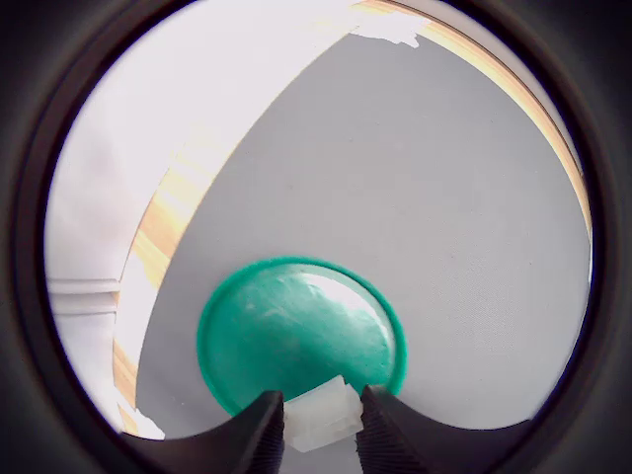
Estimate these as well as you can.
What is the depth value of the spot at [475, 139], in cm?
11.0cm.

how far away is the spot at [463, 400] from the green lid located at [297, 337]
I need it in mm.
94mm.

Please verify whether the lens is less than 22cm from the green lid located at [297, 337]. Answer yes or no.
Yes.

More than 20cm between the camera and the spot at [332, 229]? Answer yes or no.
No.

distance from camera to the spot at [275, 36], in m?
0.114m.

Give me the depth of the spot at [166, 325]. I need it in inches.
4.3in.

